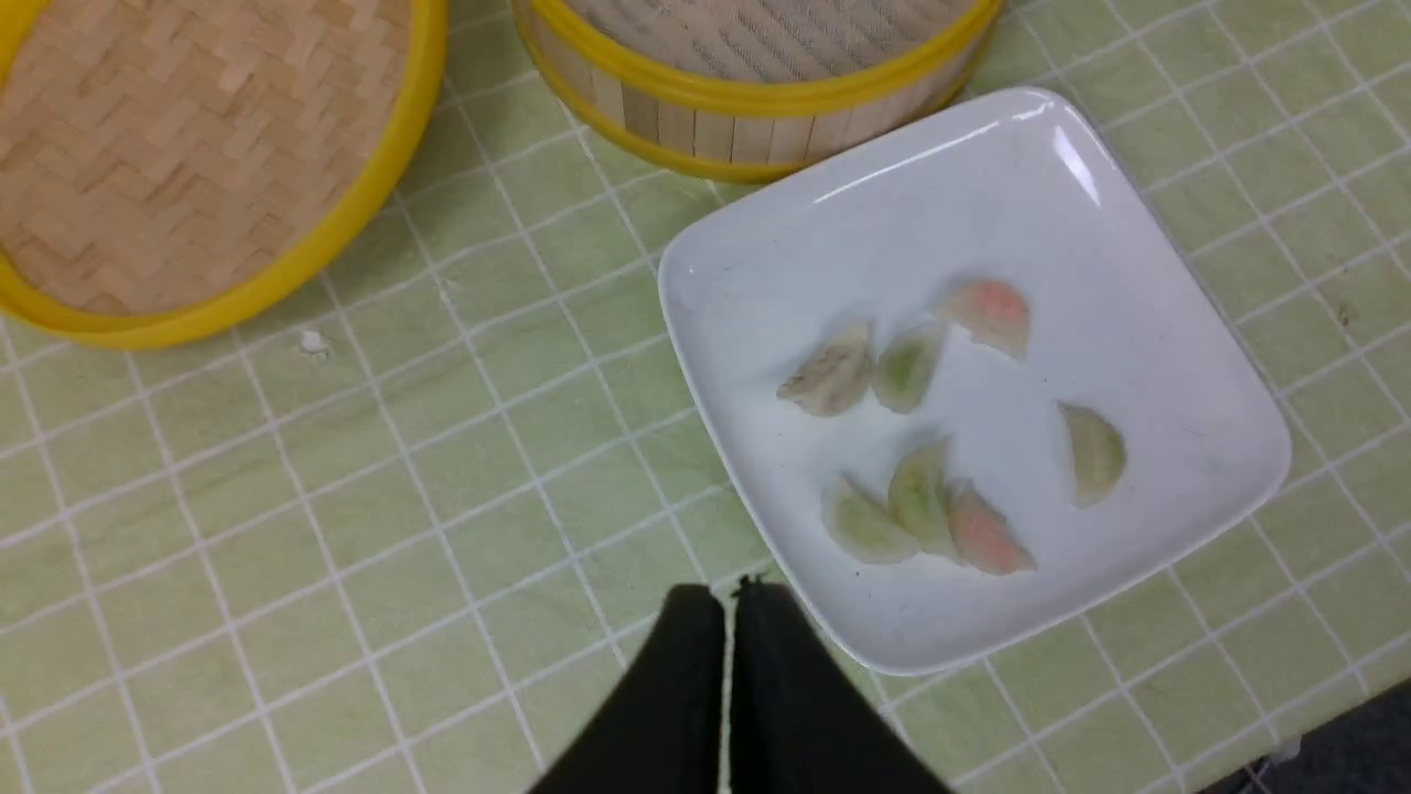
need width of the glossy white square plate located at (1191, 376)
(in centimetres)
Looks like 23.8 centimetres.

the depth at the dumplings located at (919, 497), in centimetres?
44.4 centimetres, roughly.

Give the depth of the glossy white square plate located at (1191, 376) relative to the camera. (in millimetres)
467 millimetres, roughly.

